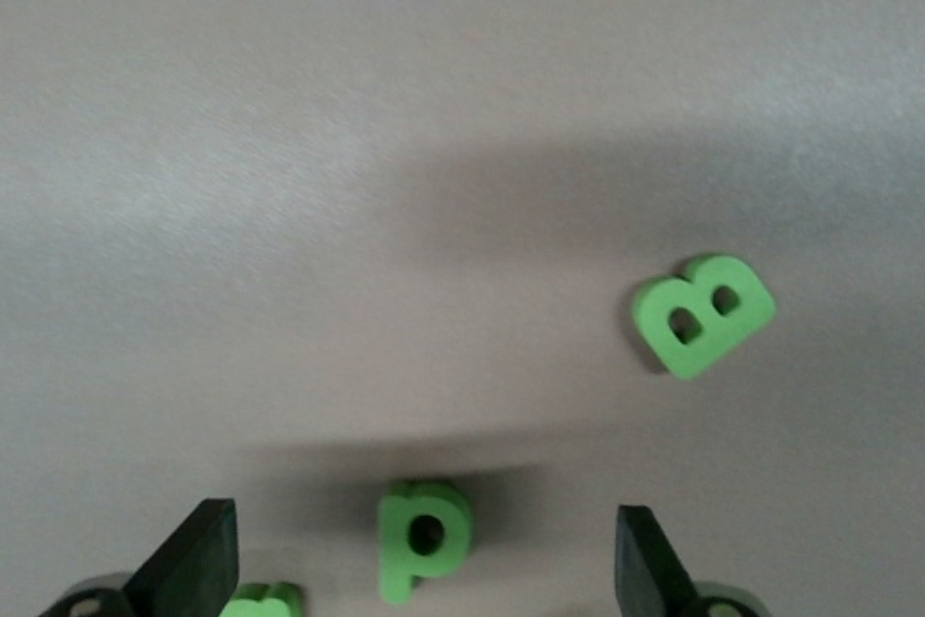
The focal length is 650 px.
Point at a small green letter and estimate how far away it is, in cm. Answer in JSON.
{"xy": [423, 518], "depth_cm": 18.1}
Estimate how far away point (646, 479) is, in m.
0.179
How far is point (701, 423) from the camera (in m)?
0.176
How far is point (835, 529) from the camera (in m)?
0.180
